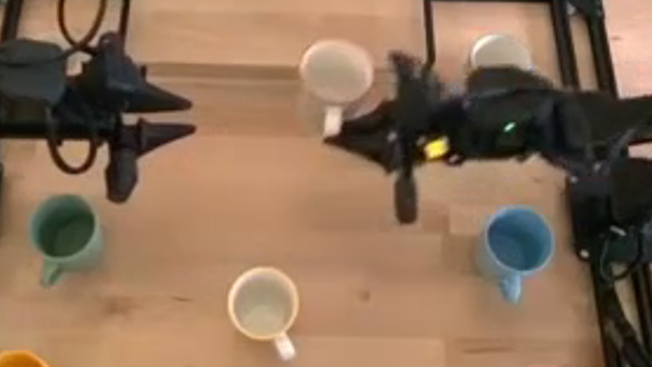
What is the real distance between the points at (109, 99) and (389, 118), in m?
0.292
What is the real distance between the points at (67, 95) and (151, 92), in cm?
9.4
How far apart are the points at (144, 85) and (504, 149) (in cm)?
37.6
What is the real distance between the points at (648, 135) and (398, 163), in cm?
24.1
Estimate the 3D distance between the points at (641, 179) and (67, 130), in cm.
66.5
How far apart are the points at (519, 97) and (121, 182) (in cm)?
37.9
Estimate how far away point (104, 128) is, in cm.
75.1
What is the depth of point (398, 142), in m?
0.789
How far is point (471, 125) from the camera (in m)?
0.761
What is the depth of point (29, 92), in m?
0.645
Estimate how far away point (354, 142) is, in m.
0.798
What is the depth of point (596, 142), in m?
0.726
